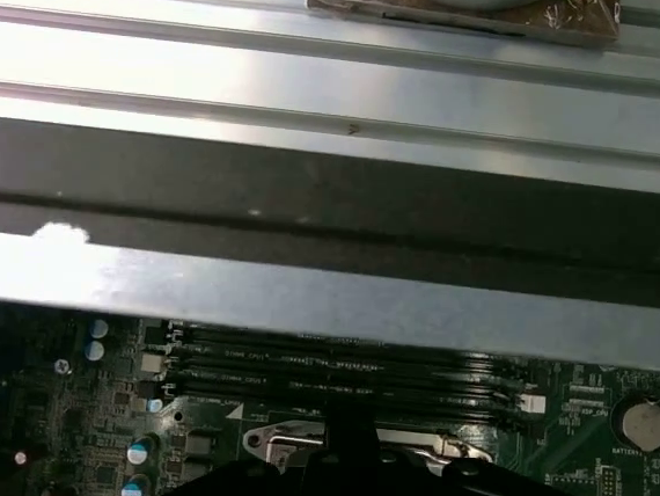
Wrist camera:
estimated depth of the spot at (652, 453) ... 195mm.
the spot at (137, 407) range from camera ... 184mm.
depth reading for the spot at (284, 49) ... 234mm.
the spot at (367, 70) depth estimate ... 235mm.
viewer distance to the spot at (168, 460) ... 183mm.
